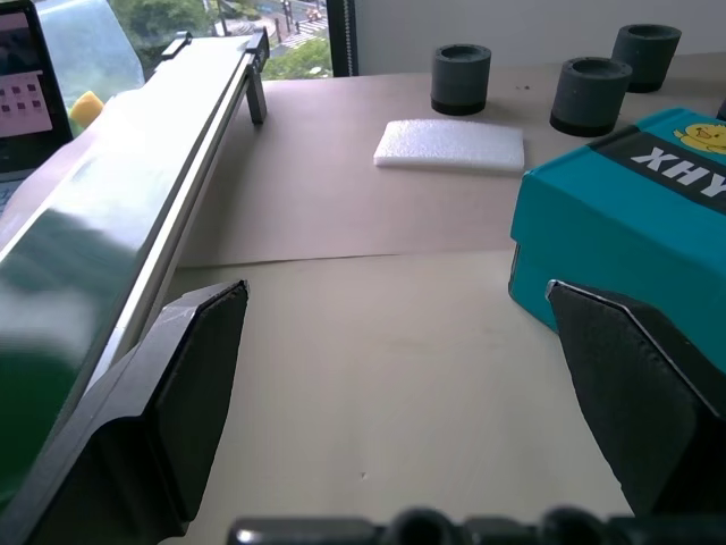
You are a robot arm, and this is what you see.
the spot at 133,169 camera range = 294 mm
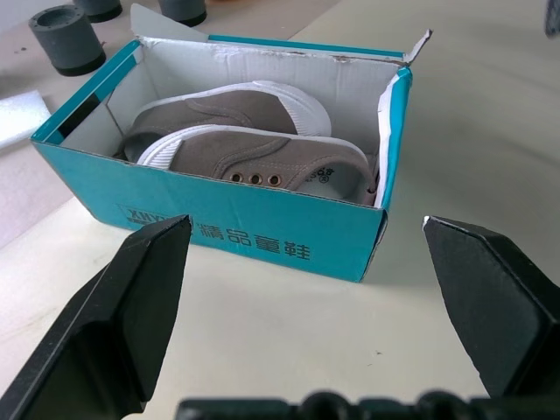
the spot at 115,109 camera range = 253 mm
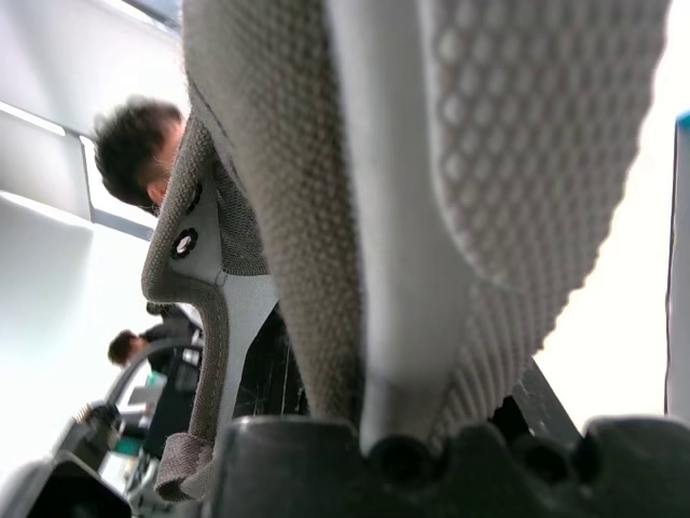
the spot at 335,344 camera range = 67 mm
